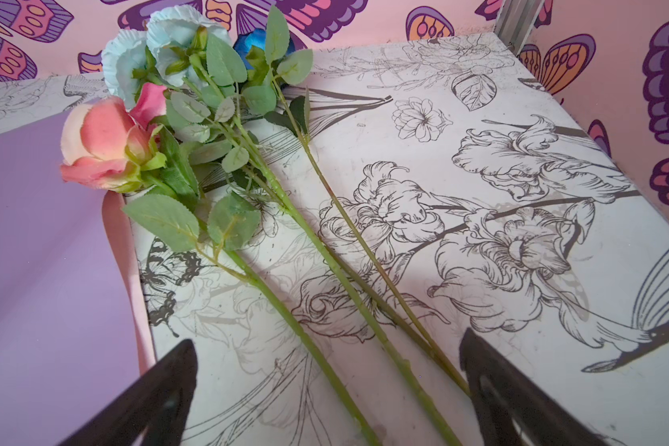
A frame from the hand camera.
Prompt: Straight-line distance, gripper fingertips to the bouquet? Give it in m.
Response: 0.206 meters

